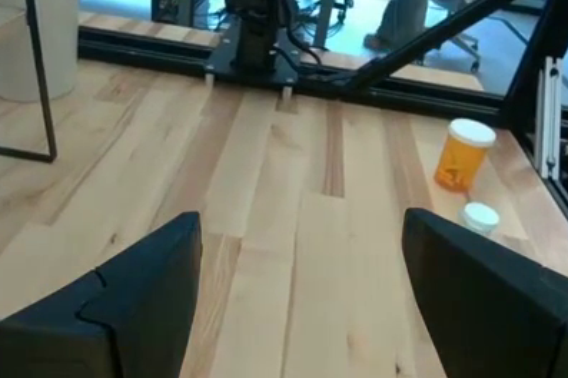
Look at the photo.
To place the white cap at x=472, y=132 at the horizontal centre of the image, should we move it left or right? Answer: Left
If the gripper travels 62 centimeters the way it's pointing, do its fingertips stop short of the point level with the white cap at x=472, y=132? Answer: No
